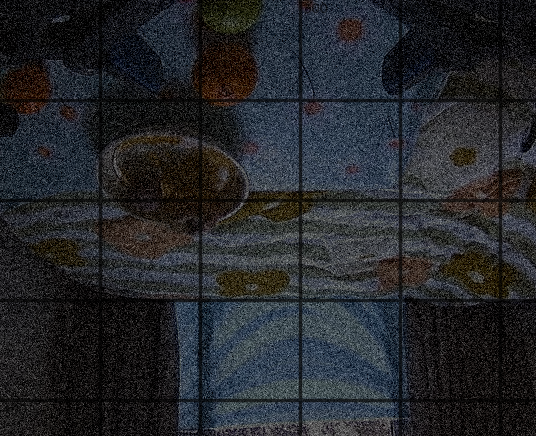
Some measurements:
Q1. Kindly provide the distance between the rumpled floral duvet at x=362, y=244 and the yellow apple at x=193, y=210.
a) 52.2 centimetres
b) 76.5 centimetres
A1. b) 76.5 centimetres

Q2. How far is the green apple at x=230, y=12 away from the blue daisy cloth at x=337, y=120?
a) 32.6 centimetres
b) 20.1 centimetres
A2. b) 20.1 centimetres

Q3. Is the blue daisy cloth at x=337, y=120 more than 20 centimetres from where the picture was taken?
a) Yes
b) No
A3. a) Yes

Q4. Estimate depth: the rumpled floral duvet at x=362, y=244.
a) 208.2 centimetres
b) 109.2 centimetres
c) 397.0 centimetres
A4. b) 109.2 centimetres

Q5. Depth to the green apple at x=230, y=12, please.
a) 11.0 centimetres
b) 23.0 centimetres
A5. b) 23.0 centimetres

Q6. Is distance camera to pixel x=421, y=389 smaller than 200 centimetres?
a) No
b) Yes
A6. b) Yes

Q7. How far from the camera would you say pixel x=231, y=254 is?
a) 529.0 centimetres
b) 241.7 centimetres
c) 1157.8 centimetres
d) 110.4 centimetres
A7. d) 110.4 centimetres

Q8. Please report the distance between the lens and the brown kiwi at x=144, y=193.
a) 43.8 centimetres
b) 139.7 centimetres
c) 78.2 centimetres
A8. a) 43.8 centimetres

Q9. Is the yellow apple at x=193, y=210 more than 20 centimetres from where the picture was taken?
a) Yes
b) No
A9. a) Yes

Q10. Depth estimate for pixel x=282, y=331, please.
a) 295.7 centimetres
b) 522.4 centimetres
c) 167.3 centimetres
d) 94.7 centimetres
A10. c) 167.3 centimetres

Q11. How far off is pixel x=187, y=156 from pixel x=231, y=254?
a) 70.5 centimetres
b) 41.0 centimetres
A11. a) 70.5 centimetres

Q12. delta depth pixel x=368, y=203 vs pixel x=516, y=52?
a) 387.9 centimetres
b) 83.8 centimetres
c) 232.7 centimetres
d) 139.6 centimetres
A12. b) 83.8 centimetres

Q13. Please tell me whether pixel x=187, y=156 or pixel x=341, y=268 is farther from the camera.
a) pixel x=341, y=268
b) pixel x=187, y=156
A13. a) pixel x=341, y=268

